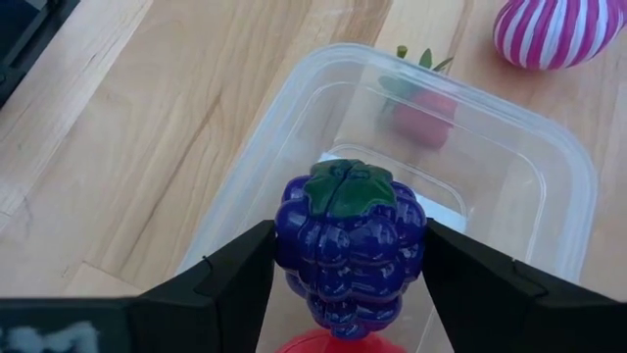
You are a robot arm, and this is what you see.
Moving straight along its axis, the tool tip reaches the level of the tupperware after 0.063 m.
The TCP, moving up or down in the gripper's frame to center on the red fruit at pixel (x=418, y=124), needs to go 0.024 m up.
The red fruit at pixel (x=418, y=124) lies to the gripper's right.
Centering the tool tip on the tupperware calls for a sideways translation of 0.090 m to the right.
